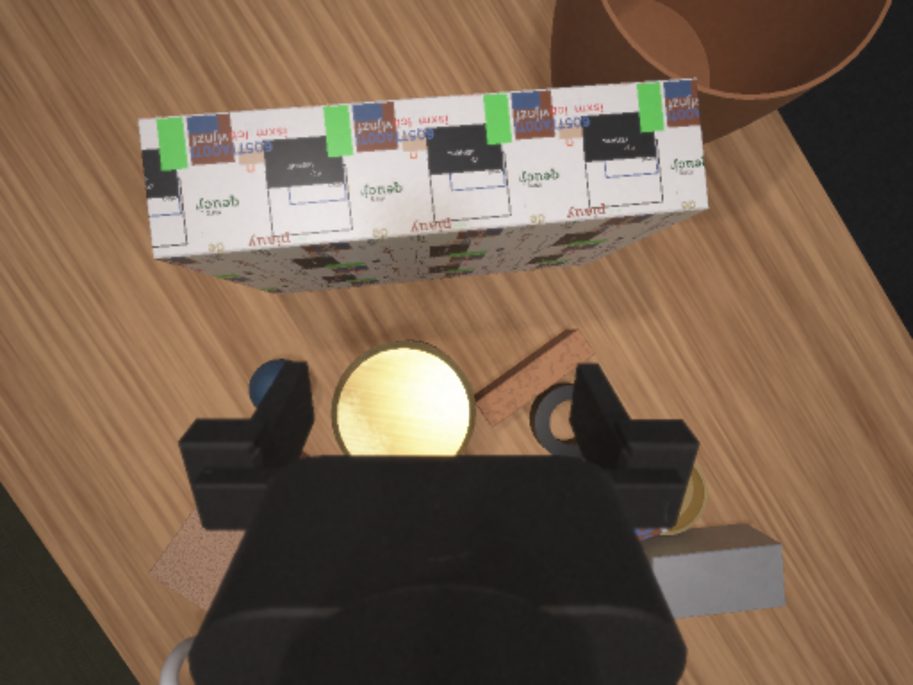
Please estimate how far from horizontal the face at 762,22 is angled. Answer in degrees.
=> 80
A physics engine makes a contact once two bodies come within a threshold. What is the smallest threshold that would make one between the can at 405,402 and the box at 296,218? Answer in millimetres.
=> 42
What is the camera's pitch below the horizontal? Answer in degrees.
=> 86
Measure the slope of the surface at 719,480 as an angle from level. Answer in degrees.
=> 0
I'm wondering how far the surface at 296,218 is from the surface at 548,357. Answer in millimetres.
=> 194
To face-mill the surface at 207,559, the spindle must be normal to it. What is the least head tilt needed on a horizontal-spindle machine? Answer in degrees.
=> 90
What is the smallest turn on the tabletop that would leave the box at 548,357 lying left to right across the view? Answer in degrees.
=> 35
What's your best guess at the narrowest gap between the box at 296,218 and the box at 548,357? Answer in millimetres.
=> 46
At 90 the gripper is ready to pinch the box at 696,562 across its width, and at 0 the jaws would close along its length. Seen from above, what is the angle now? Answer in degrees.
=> 5
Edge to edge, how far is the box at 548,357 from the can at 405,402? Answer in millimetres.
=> 7
